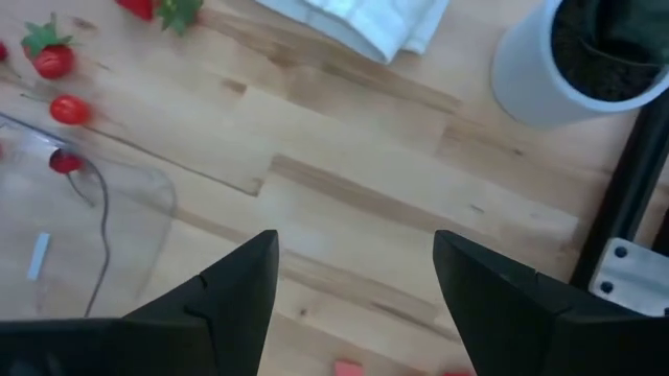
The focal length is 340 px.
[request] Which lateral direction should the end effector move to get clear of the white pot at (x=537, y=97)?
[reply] Left
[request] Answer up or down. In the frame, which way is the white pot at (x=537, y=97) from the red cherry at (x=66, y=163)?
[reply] Up
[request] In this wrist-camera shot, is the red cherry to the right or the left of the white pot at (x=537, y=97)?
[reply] Left
